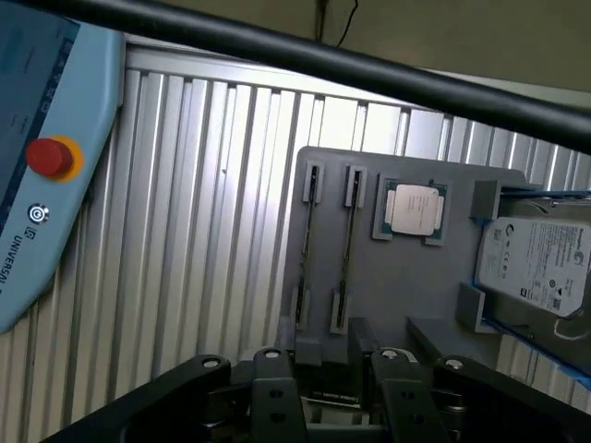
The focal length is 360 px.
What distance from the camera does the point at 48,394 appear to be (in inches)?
13.58

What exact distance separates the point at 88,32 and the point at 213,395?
308mm

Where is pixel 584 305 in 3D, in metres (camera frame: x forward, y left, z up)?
(0.207, -0.167, -0.046)

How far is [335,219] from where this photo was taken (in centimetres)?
32.7

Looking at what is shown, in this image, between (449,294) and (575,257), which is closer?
(575,257)

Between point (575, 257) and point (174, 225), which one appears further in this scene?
point (174, 225)

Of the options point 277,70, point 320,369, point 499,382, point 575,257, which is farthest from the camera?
point 277,70

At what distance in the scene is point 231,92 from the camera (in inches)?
12.92

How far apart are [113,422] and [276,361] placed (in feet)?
0.15

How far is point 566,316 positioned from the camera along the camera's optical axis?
0.716ft

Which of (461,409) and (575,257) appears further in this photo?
(575,257)

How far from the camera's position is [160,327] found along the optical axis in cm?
34.2

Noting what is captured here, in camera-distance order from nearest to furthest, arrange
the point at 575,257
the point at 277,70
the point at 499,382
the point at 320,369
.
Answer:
the point at 499,382 < the point at 575,257 < the point at 320,369 < the point at 277,70

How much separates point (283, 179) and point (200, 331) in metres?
0.16

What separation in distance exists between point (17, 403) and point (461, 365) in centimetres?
41.8

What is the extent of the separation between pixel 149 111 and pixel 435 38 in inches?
42.99

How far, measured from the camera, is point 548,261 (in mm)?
237

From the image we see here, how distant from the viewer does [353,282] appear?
0.33 metres

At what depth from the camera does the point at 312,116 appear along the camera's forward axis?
0.33m

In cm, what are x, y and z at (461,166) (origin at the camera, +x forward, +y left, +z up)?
(32.4, -14.9, 5.3)

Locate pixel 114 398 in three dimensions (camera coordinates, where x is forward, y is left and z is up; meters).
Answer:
(0.344, 0.172, -0.165)

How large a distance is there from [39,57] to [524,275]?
0.41 m

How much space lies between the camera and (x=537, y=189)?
27.4 centimetres
